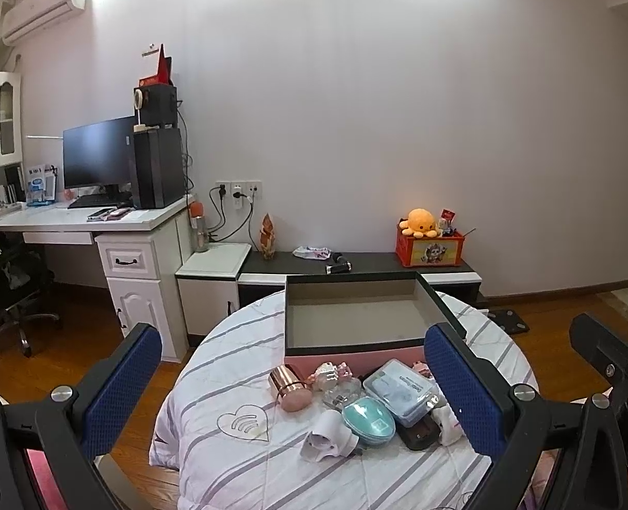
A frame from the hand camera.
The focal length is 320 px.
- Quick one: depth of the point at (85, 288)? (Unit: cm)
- I'd say 190.4 centimeters.
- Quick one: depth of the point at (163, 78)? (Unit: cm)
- I'd say 122.7 centimeters.
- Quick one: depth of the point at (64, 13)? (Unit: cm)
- I'd say 112.6 centimeters.
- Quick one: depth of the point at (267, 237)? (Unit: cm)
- I'd say 163.8 centimeters.
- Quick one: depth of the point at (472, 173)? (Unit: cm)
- I'd say 162.9 centimeters.
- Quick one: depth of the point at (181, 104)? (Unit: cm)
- I'd say 147.4 centimeters.
